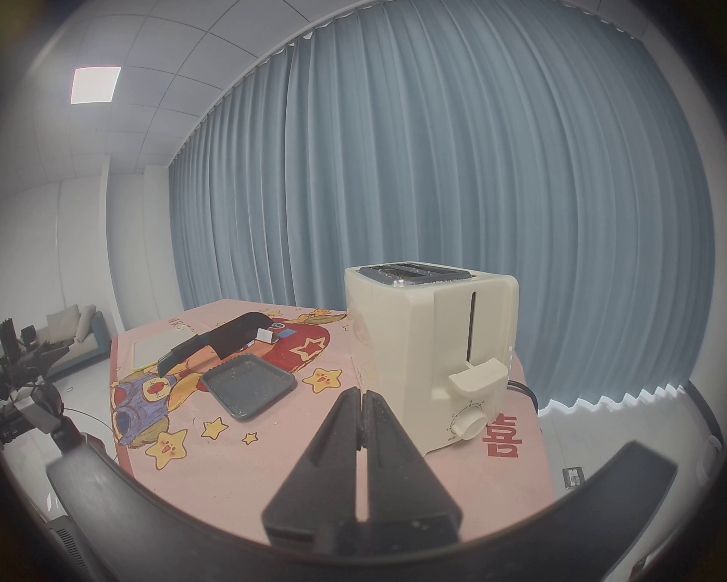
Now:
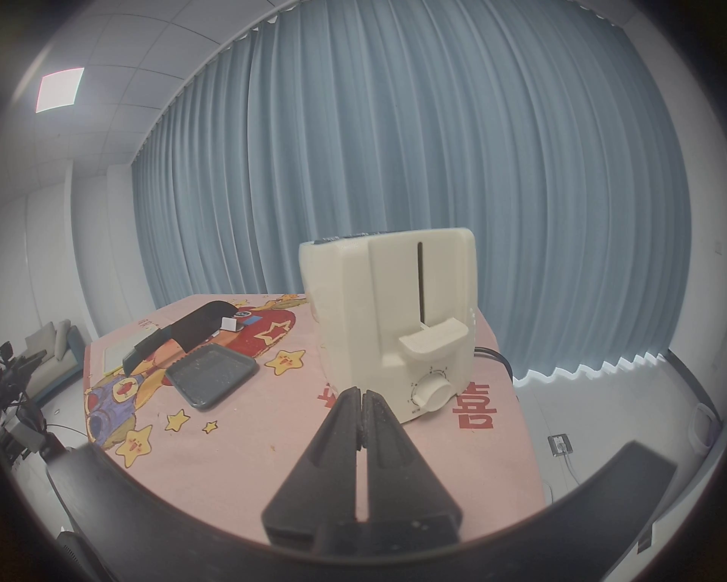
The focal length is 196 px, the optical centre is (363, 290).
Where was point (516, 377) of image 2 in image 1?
[539, 409]
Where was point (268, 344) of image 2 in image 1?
[304, 360]
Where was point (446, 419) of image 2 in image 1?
[477, 447]
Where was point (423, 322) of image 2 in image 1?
[468, 360]
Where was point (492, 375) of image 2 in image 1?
[519, 408]
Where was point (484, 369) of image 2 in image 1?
[513, 402]
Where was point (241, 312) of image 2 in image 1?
[275, 324]
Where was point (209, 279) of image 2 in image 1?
[239, 284]
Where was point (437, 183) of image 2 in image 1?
[469, 207]
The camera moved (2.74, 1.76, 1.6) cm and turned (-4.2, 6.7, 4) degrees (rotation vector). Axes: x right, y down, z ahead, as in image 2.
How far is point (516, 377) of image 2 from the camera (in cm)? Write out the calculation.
Match in image 1: (539, 409)
Lens distortion: too large to triangulate
Depth ≈ 99.0 cm
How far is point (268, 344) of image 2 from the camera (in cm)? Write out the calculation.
Match in image 1: (304, 360)
Lens distortion: too large to triangulate
Depth ≈ 31.2 cm
